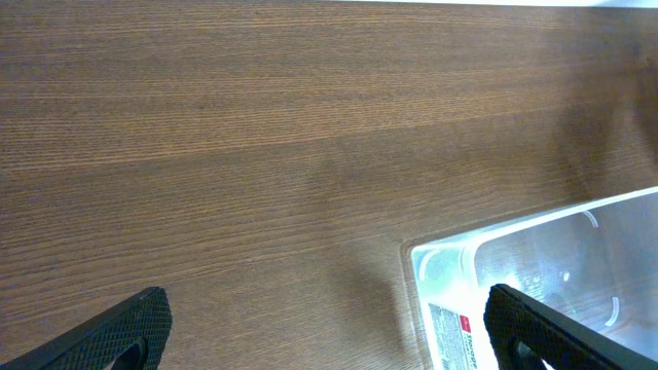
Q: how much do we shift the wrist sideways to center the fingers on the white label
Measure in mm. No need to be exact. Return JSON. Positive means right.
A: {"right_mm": 104}
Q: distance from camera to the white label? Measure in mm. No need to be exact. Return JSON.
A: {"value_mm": 286}
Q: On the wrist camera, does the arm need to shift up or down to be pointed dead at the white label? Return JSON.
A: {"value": "down"}
